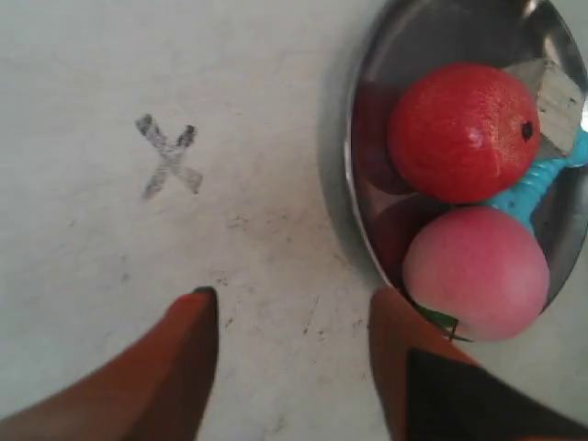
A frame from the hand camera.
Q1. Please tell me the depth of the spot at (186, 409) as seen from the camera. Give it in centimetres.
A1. The depth of the spot at (186, 409) is 9.1cm.

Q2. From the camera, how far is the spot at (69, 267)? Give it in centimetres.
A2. The distance between the camera and the spot at (69, 267) comes out to 19.9cm.

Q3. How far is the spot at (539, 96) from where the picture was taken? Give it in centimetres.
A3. Along the camera's viewing axis, the spot at (539, 96) is 26.9cm out.

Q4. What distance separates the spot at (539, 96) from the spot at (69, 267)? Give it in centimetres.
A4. distance from the spot at (539, 96) to the spot at (69, 267) is roughly 26.9cm

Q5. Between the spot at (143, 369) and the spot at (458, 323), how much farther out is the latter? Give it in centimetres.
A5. The camera's distance to the spot at (458, 323) is greater than its distance to the spot at (143, 369) by 16.2cm.

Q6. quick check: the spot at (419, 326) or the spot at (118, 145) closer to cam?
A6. Between the spot at (419, 326) and the spot at (118, 145), the lens is nearest to the spot at (419, 326).

